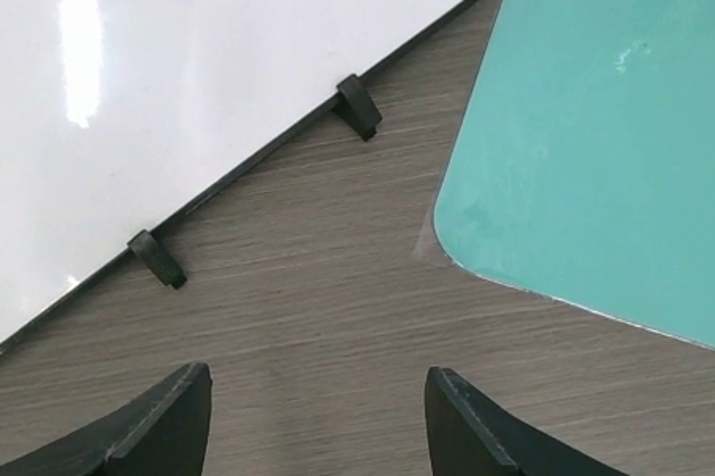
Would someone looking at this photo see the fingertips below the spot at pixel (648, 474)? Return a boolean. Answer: false
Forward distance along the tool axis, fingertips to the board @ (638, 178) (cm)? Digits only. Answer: 20.7
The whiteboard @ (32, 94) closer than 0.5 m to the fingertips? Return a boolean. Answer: true
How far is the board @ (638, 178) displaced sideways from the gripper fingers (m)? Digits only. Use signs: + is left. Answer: -0.183
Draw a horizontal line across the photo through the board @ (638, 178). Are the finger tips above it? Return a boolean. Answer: false
